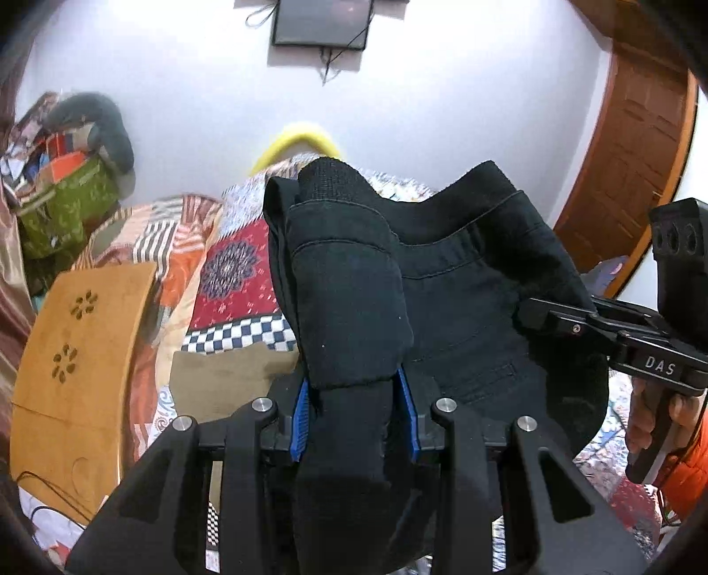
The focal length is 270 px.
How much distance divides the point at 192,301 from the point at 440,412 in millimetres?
437

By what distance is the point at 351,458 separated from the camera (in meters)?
0.079

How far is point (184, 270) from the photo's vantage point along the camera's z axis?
0.532m

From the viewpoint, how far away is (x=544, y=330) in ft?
0.454

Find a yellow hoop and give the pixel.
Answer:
[301,137]

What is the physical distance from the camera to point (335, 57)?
2.889 feet

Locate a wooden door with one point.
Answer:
[633, 155]

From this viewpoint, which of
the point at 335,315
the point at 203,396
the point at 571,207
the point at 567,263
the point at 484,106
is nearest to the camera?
the point at 335,315

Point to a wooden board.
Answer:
(75, 354)

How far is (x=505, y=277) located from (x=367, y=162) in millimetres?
1321

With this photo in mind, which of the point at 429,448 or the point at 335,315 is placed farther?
the point at 335,315

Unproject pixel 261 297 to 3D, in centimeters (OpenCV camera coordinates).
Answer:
(-12.9, 1.5, 35.8)

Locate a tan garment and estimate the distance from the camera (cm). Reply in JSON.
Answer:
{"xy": [221, 376], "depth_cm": 23.8}

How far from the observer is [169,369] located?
297mm

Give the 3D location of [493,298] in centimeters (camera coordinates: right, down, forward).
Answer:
(8.5, 0.8, 15.4)

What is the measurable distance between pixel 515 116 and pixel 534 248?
172.8 centimetres

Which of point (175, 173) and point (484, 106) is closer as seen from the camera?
point (175, 173)

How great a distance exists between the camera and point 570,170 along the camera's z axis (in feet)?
5.211

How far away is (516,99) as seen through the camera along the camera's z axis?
1.137 m

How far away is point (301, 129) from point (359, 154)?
1.061ft

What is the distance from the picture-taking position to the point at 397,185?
0.583m
